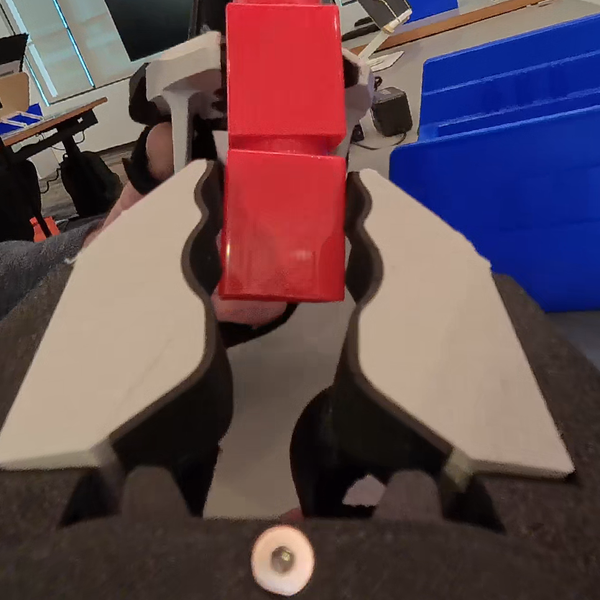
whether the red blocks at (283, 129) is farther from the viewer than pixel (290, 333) no
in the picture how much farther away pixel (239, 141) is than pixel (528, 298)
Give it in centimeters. 3.5 centimeters
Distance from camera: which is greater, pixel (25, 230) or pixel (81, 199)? pixel (81, 199)
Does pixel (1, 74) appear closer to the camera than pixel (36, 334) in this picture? no
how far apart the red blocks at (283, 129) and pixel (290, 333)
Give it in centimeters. 19.7 centimeters
